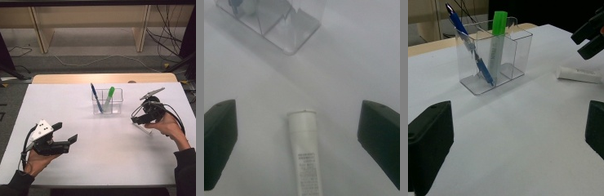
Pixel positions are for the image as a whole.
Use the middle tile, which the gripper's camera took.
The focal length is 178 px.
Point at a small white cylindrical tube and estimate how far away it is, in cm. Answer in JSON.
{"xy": [305, 151], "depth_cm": 14.0}
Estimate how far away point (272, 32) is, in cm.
19.4
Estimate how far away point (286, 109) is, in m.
0.177
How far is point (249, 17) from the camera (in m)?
0.190
